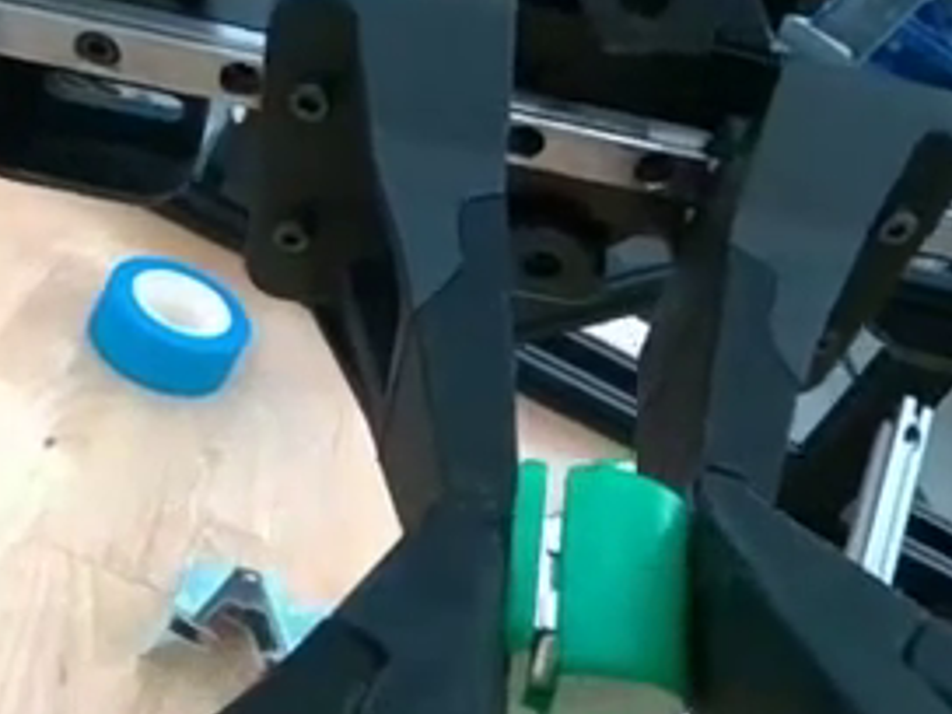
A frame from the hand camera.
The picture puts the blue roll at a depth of 451 mm.
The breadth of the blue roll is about 58 mm.
